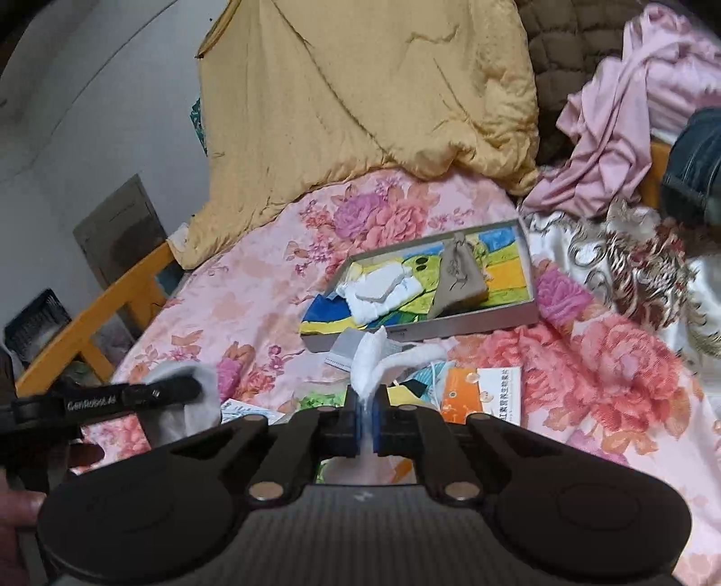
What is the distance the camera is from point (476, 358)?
0.391 m

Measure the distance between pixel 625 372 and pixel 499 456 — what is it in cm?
27.4

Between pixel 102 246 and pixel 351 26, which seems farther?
pixel 102 246

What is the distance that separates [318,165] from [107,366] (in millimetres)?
744

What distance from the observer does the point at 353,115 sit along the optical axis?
850mm

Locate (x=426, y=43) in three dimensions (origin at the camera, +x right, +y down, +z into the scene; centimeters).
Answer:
(19.0, -83.2, 76.4)

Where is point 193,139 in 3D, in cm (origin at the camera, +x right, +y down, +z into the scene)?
(-80.1, -81.6, 125.6)

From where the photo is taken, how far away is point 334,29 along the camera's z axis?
2.657ft

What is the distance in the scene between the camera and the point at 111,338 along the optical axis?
1.923m

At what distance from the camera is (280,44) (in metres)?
0.851

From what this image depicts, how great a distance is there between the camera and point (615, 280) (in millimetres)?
307

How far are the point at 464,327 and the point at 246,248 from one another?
2.047ft

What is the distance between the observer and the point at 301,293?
67.0cm

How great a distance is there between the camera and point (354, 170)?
2.689ft

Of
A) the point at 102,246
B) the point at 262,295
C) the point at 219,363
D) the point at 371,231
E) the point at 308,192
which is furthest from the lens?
the point at 102,246

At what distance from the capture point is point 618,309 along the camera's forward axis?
29.8 cm

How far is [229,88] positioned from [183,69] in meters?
0.385

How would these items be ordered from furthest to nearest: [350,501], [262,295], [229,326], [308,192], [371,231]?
[308,192], [371,231], [262,295], [229,326], [350,501]

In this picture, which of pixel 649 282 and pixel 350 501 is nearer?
pixel 350 501

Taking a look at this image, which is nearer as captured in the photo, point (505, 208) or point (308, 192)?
point (505, 208)

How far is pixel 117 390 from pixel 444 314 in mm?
395

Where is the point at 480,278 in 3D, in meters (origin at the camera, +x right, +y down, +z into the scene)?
(0.151, -0.047, 0.418)

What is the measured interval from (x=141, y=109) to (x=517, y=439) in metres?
1.936
